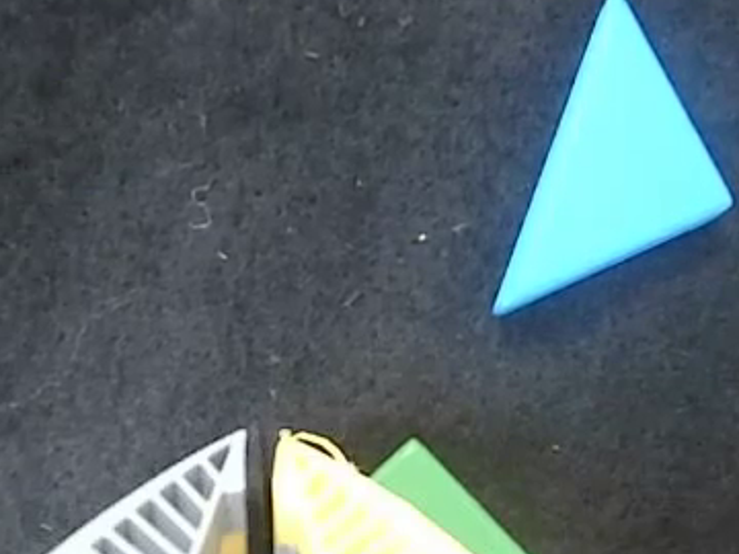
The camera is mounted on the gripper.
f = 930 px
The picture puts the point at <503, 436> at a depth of 13 centimetres.
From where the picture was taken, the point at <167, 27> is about 14 centimetres away.
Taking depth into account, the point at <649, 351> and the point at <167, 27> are 8 centimetres apart.
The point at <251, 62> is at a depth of 14 centimetres.
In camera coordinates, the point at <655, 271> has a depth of 13 centimetres.
